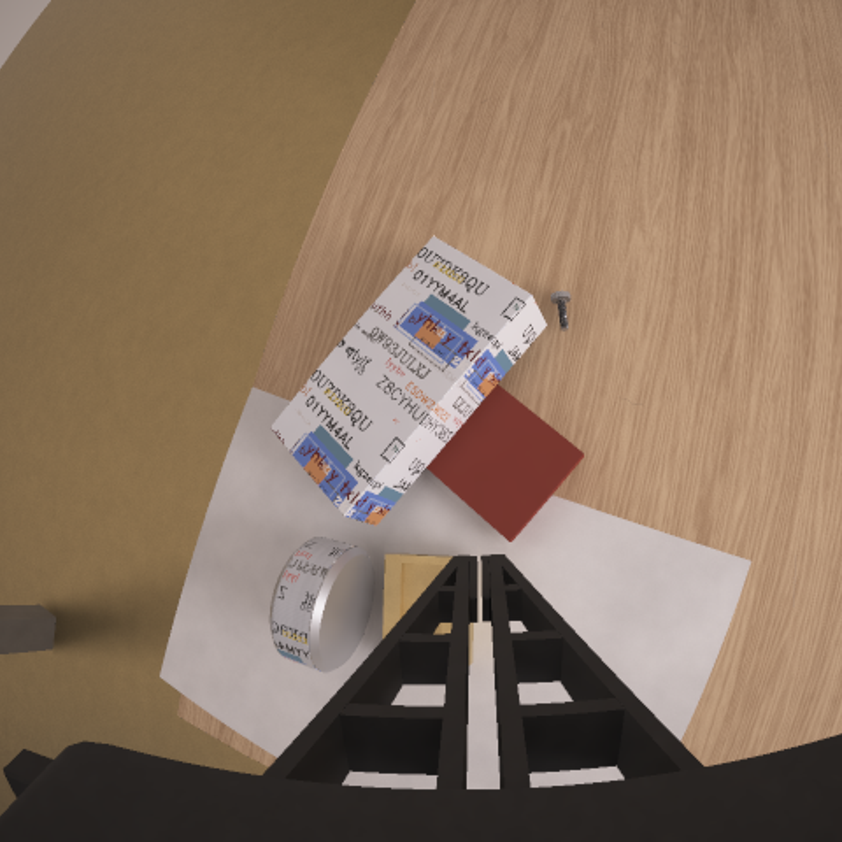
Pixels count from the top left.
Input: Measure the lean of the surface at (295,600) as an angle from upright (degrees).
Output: 81°
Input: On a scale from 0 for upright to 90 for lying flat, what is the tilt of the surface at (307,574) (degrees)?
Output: 57°
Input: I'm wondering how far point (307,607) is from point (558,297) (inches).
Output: 10.3 inches
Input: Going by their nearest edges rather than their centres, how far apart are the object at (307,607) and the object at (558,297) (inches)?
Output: 7.9 inches
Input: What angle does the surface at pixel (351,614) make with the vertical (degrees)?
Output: 0°
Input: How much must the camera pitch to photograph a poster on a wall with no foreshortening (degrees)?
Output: 69°
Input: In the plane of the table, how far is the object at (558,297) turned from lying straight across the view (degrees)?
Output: 88°
